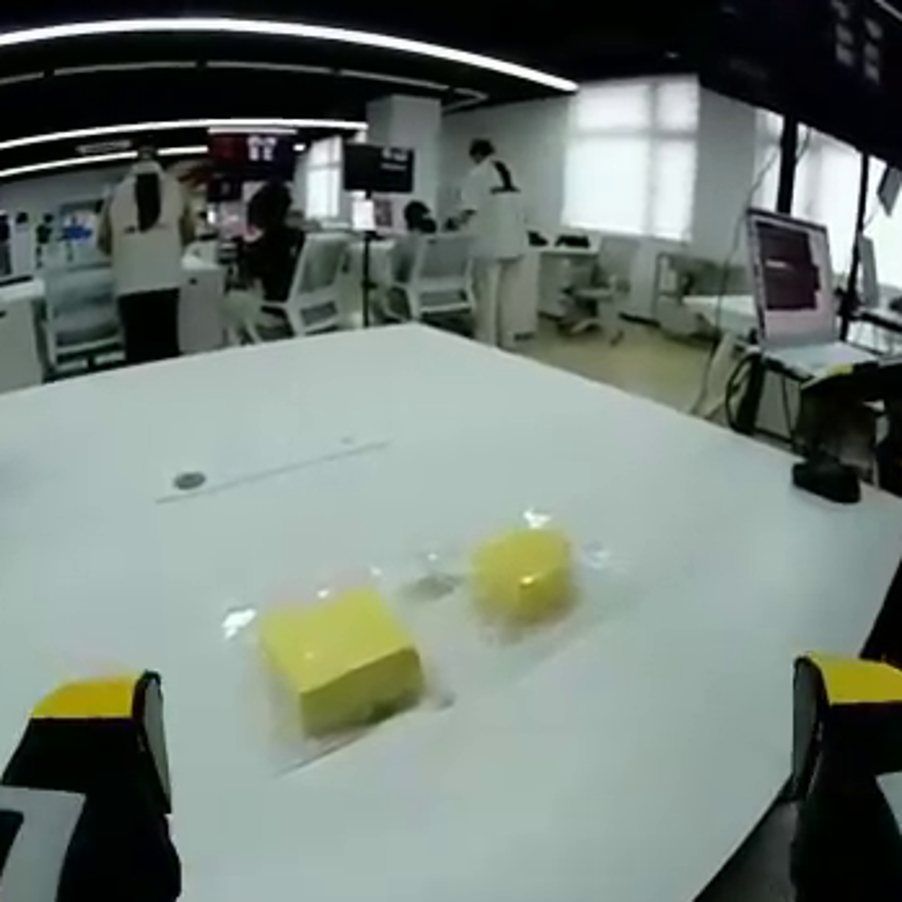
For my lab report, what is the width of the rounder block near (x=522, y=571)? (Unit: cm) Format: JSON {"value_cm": 7.8}
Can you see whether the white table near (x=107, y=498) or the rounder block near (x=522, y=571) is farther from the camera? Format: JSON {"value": "white table"}
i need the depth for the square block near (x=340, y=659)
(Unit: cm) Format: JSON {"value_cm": 29.5}
